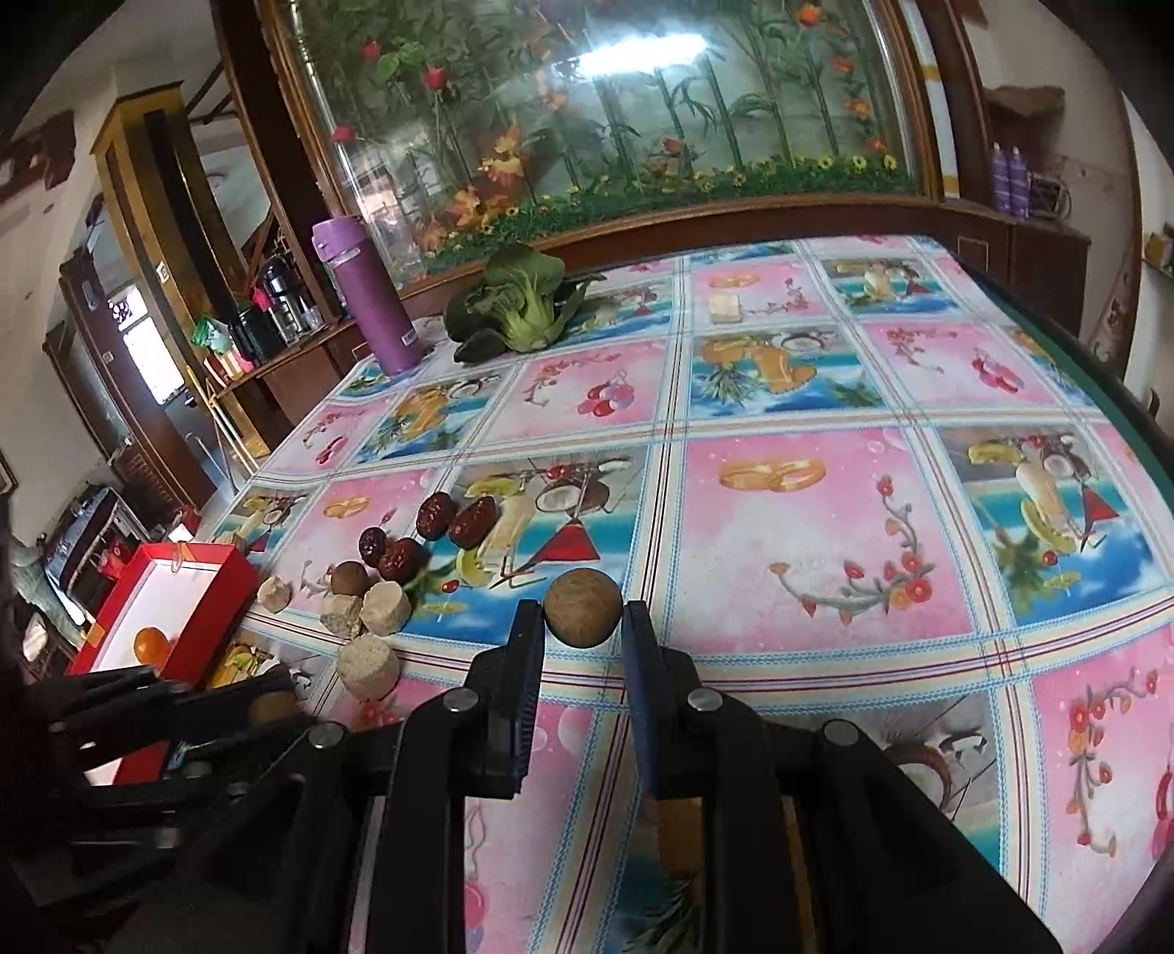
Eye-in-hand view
What is the depth value of the green vegetable located at (x=523, y=303) in millimeters?
That's 386 millimeters.
Ignore everything else; how wide is the small brown round fruit located at (x=585, y=601) in millimeters?
Approximately 21 millimeters.
Determine whether the purple bottle located at (x=344, y=243) or the small brown round fruit located at (x=585, y=601) is closer to the camera.
The small brown round fruit is in front.
